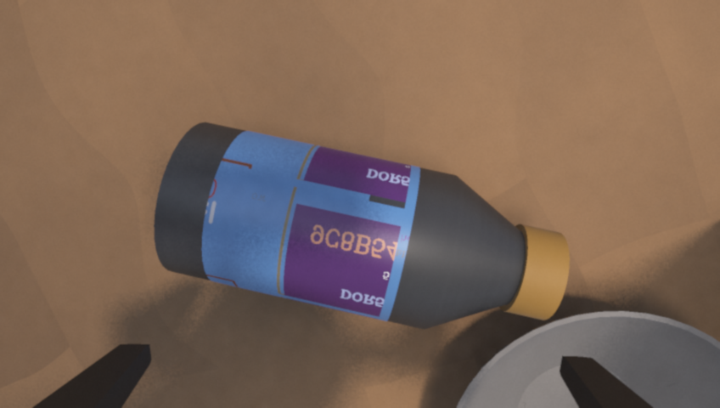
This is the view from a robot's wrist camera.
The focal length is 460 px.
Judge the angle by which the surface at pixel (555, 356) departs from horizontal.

~34 deg.

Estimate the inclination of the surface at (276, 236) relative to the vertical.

~89 deg.

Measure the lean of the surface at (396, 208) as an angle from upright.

~57 deg.

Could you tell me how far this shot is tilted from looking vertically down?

~9 deg.

